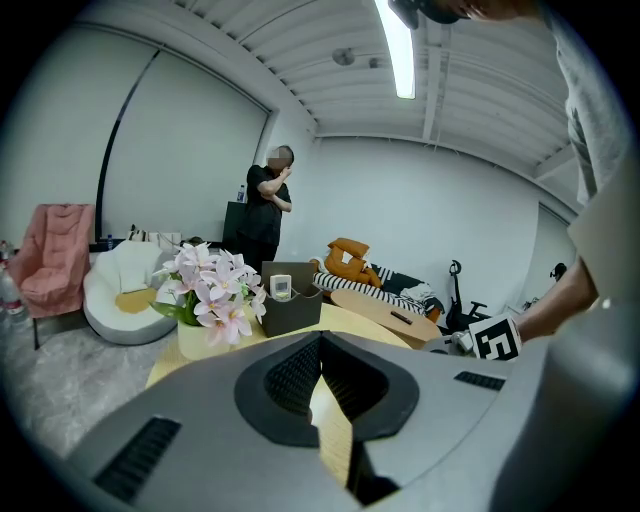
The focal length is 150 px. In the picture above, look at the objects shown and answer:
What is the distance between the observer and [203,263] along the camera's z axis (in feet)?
0.678

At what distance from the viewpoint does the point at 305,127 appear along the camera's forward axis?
2204 millimetres

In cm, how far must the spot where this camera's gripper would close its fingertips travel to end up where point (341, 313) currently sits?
42.9

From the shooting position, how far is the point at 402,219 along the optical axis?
6.900 ft

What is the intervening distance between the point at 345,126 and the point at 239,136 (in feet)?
5.904

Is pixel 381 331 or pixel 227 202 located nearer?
pixel 381 331

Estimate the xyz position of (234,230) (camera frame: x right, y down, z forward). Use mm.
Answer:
(-916, -303, 1500)

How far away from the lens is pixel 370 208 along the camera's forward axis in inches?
90.65

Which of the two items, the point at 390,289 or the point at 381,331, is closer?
the point at 381,331

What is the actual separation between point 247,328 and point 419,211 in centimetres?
252.5

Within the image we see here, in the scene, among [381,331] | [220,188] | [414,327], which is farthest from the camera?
[220,188]

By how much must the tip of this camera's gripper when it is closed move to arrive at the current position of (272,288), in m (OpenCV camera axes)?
(-0.117, 0.017, 0.230)

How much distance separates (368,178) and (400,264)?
58.35 inches

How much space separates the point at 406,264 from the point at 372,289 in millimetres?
732

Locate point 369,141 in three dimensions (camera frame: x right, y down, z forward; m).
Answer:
(0.866, -2.026, 2.167)

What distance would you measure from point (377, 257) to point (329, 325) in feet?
6.924

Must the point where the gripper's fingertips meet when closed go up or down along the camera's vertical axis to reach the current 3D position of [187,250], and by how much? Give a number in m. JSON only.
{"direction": "up", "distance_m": 0.067}

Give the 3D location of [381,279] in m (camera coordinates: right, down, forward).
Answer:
(0.959, 0.326, 2.233)

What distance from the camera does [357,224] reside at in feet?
7.943

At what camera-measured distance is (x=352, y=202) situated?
2419 mm

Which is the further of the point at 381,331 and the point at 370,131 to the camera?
the point at 370,131

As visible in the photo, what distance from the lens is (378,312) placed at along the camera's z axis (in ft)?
3.909

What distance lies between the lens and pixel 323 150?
254.5 cm

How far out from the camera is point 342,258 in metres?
2.130

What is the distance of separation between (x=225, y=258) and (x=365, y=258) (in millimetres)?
2152

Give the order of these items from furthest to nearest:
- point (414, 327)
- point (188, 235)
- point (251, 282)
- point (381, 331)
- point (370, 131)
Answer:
point (370, 131) > point (188, 235) > point (414, 327) > point (381, 331) > point (251, 282)

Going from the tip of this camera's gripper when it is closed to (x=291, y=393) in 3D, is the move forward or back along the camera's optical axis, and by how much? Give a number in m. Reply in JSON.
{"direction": "back", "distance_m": 0.042}
